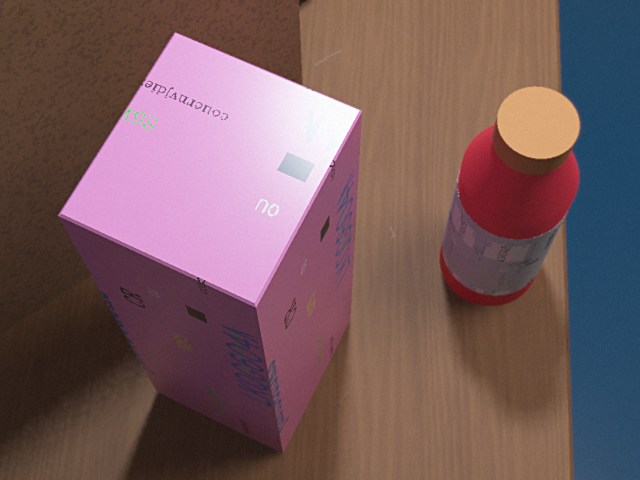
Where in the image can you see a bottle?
(511,197)

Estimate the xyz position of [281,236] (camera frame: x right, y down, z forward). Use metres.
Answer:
(-0.011, -0.001, 0.310)

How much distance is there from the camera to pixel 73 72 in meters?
0.382

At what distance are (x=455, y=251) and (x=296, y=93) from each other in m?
0.172

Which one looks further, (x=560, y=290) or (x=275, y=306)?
(x=560, y=290)

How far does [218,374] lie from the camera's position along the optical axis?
0.401 metres

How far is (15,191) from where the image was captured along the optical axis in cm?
41.8

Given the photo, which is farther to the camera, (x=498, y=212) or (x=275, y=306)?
(x=498, y=212)

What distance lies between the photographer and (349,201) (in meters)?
0.371

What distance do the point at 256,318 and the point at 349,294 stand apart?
0.523ft

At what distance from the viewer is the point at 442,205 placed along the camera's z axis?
53.0 cm

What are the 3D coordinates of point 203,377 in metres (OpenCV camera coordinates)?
(-0.045, 0.053, 0.418)

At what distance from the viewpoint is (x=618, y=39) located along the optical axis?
1405mm

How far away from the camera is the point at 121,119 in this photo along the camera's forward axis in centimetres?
32.5

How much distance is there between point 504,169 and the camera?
0.407m

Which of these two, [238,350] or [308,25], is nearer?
[238,350]

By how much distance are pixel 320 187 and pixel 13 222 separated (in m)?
0.172

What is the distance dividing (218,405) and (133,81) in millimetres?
140
